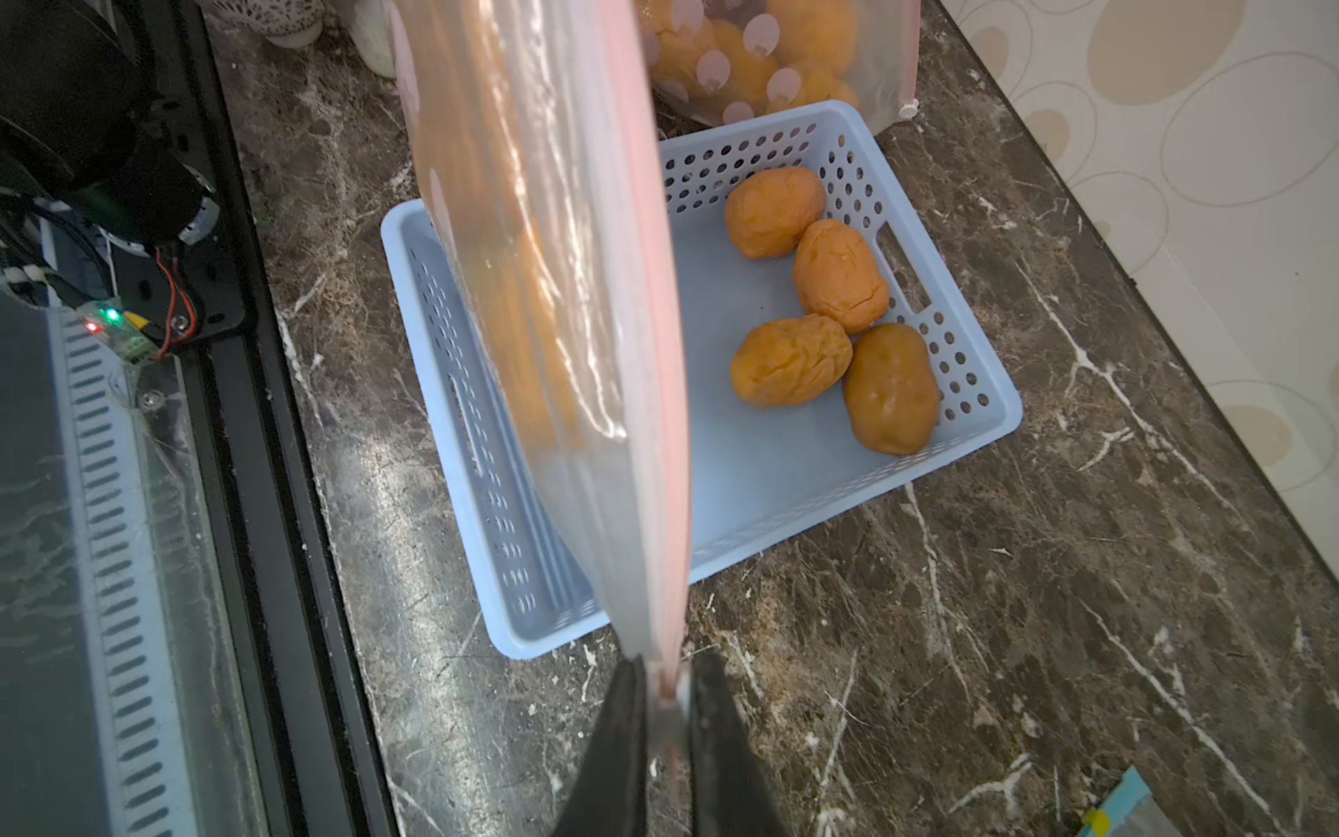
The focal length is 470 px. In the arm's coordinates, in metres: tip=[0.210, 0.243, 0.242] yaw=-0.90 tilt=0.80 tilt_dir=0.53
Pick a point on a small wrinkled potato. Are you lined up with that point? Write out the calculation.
Small wrinkled potato: at (792, 358)
Going straight down, the gripper lands at: (670, 683)
Error right in the picture ≈ 0.109 m
Error up in the picture ≈ 0.155 m
Picture right, in the arm's axes = (cos(yaw), sin(yaw)) = (cos(-0.90), sin(-0.90)) = (0.622, -0.783)
Picture up, in the arm's axes = (-sin(yaw), cos(yaw)) = (0.783, 0.622)
Move = error right * picture right + error up * picture up = 0.109 * (0.622, -0.783) + 0.155 * (0.783, 0.622) = (0.189, 0.011) m
Target = tip + move = (0.210, 0.243) + (0.189, 0.011) = (0.399, 0.254) m
Length of the move = sqrt(0.189^2 + 0.011^2) = 0.189 m
Lined up (within 0.02 m)? 0.189 >= 0.02, so no
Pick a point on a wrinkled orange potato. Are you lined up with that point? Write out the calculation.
Wrinkled orange potato: at (839, 283)
Going straight down, the gripper lands at: (670, 683)
Error right in the picture ≈ 0.147 m
Error up in the picture ≈ 0.213 m
Picture right, in the arm's axes = (cos(yaw), sin(yaw)) = (cos(-0.90), sin(-0.90)) = (0.622, -0.783)
Picture up, in the arm's axes = (-sin(yaw), cos(yaw)) = (0.783, 0.622)
Move = error right * picture right + error up * picture up = 0.147 * (0.622, -0.783) + 0.213 * (0.783, 0.622) = (0.258, 0.017) m
Target = tip + move = (0.210, 0.243) + (0.258, 0.017) = (0.468, 0.260) m
Length of the move = sqrt(0.258^2 + 0.017^2) = 0.259 m
Lined up (within 0.02 m)? 0.259 >= 0.02, so no
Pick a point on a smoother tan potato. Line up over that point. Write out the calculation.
Smoother tan potato: at (890, 388)
Going straight down, the gripper lands at: (670, 683)
Error right in the picture ≈ 0.177 m
Error up in the picture ≈ 0.139 m
Picture right, in the arm's axes = (cos(yaw), sin(yaw)) = (cos(-0.90), sin(-0.90)) = (0.622, -0.783)
Picture up, in the arm's axes = (-sin(yaw), cos(yaw)) = (0.783, 0.622)
Move = error right * picture right + error up * picture up = 0.177 * (0.622, -0.783) + 0.139 * (0.783, 0.622) = (0.219, -0.052) m
Target = tip + move = (0.210, 0.243) + (0.219, -0.052) = (0.429, 0.191) m
Length of the move = sqrt(0.219^2 + (-0.052)^2) = 0.225 m
Already lined up (within 0.02 m)? 0.225 >= 0.02, so no
